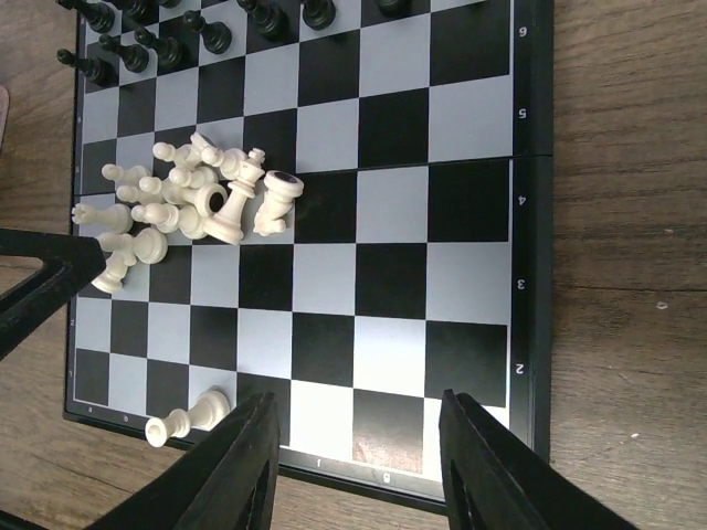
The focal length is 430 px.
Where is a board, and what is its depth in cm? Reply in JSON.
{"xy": [401, 289], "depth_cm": 18.0}
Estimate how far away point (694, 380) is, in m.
0.15
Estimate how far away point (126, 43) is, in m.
0.26
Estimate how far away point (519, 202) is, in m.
0.16
